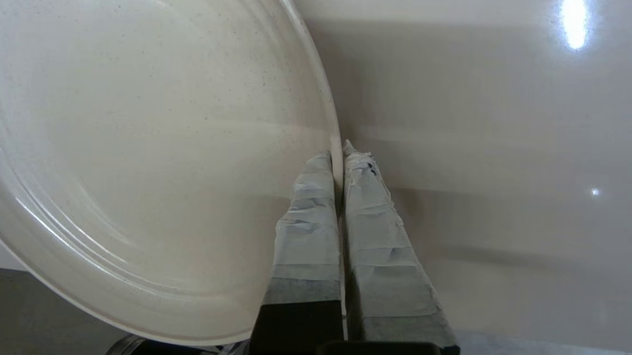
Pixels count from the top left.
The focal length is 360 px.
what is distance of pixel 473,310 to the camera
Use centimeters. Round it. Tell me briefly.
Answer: The depth is 19 centimeters.
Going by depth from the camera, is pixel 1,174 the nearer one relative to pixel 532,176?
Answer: no
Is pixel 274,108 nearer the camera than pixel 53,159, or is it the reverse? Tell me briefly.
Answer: Looks like pixel 274,108.
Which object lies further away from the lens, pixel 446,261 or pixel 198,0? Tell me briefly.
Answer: I think pixel 446,261.
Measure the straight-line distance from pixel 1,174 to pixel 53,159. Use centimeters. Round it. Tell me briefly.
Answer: Close to 3 centimeters.
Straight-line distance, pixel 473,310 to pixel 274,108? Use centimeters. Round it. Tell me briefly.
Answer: roughly 15 centimeters
